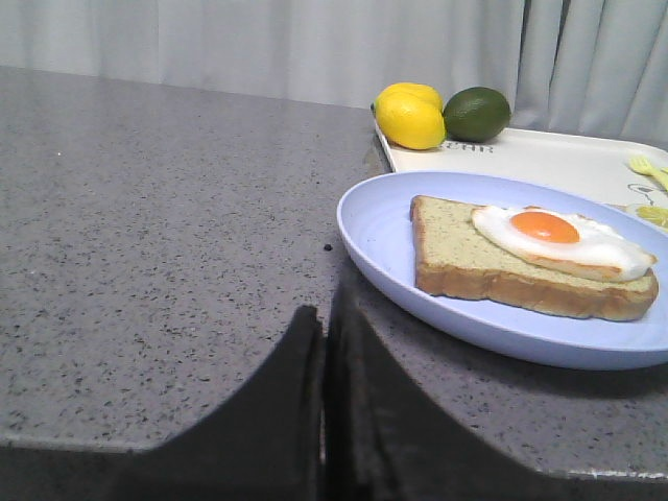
The blue plate at pixel column 398, row 239 to pixel column 304, row 210, how far?
[A] 81 millimeters
[B] 26 millimeters
[C] 46 millimeters
A
Looking at this photo, would you say the blue plate at pixel column 398, row 239 is nearer to the camera than pixel column 132, row 366?
[A] Yes
[B] No
B
Camera-to-pixel column 476, row 127 range?
[A] 1120 millimeters
[B] 611 millimeters
[C] 334 millimeters
[D] 2051 millimeters
B
What is the depth value of pixel column 33, row 189?
[A] 259 millimeters
[B] 368 millimeters
B
i need the depth for pixel column 380, row 381
[A] 48 millimeters
[B] 150 millimeters
[C] 84 millimeters
[D] 27 millimeters
C
From the camera's point of view, is pixel column 139, row 162 more than 300 millimeters away?
[A] Yes
[B] No
A
